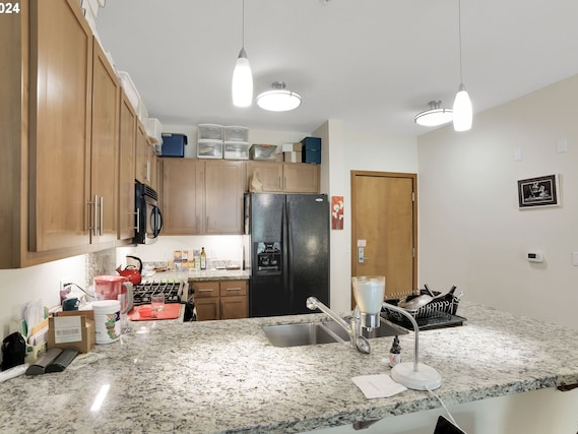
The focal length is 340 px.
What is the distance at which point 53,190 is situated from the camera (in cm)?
99

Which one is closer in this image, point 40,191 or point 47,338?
point 40,191

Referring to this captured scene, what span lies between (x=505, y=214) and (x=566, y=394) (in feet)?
7.03

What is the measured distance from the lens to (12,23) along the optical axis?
0.86 metres

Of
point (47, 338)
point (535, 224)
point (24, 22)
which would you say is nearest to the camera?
point (24, 22)

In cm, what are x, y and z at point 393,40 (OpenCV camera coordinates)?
(69, -116, 220)

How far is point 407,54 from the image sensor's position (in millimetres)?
2377

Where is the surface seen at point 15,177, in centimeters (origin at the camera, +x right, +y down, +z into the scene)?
(-67, -10, 86)

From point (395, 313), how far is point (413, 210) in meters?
2.94

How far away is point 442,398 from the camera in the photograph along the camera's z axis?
1030 mm

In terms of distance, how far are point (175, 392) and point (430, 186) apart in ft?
13.0

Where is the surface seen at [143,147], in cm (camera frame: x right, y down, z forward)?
(-119, -57, 282)

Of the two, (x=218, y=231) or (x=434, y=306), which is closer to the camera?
(x=434, y=306)

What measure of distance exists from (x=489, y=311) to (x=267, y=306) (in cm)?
215

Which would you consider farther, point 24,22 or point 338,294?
point 338,294

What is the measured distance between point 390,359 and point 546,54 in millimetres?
2459

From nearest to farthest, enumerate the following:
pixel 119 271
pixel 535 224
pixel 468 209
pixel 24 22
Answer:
pixel 24 22 → pixel 119 271 → pixel 535 224 → pixel 468 209

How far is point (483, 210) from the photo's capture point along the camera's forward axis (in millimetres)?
3470

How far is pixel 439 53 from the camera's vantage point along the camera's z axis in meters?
2.35

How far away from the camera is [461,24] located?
202 cm

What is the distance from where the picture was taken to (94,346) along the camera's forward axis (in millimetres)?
1476

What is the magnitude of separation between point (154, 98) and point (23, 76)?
258 centimetres

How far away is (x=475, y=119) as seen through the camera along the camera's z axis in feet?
11.7
